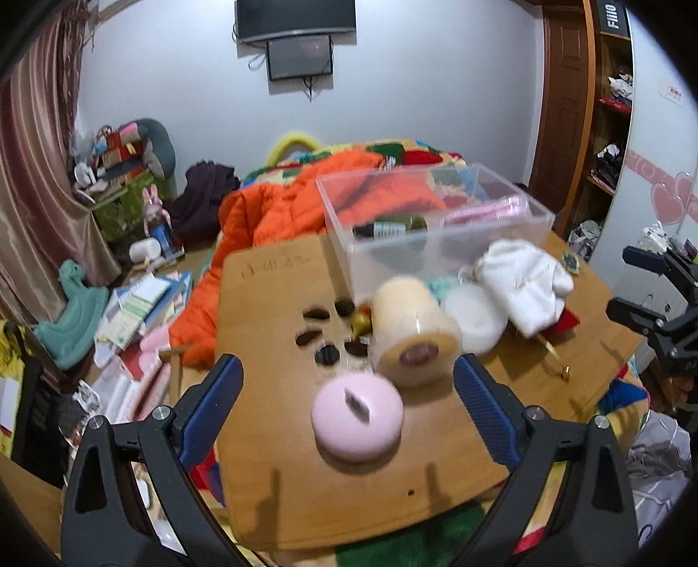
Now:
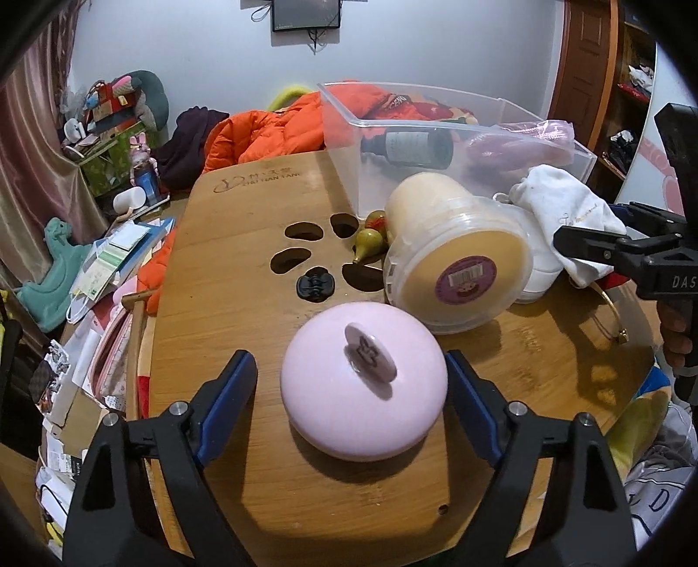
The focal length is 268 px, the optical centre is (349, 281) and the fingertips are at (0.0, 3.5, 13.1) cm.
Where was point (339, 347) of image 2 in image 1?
[341, 399]
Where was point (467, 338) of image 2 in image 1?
[427, 386]
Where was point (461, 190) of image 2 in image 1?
[422, 293]
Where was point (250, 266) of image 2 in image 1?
[279, 342]
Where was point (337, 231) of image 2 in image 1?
[340, 312]
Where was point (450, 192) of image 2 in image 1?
[413, 295]
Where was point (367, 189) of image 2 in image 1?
[359, 284]
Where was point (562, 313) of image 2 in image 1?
[511, 358]
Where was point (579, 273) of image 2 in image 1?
[525, 327]
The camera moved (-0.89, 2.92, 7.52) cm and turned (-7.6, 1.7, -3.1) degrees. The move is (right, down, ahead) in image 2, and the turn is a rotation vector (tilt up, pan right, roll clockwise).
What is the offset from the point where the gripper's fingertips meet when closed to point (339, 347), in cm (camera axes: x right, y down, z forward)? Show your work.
In image 1: (341, 399)
Lens distortion: too large to triangulate
Estimated depth: about 8.1 cm
Right of the camera = (x - centre x) * depth / focal length = (339 - 349) * 8.1 / 268 = -0.3 cm
Down from the camera = (y - centre y) * depth / focal length = (347 - 281) * 8.1 / 268 = 2.0 cm
Offset = (right, down, depth) - fingertips = (-0.3, 2.0, 8.1) - (0.0, 3.5, 13.1) = (-0.3, -1.5, -5.0) cm
If I closed now, would that point be between the fingertips? no
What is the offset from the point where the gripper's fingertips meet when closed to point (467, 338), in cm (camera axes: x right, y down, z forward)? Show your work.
In image 1: (427, 386)
Lens distortion: small
Without the rotation = (427, 386) rotated by (7.6, -1.7, 3.1) degrees = (411, 350)
Shift in x = 411 - 467 = -56 px
Pixels from centre = 411 - 349 = 62 px
Depth = (focal length * move right - pixels from centre * move ahead) / shift = (268 * (-0.89) - 62 * 7.52) / (-56) = (-238.52 - 466.24) / (-56) = -704.76 / (-56) = 12.6 cm
Right of the camera: about 6.0 cm
Down from the camera: about 2.9 cm
Offset = (right, down, depth) - fingertips = (6.0, 2.9, 12.6) - (0.0, 3.5, 13.1) = (6.0, -0.6, -0.5) cm
If I closed now, would that point be between the fingertips? no
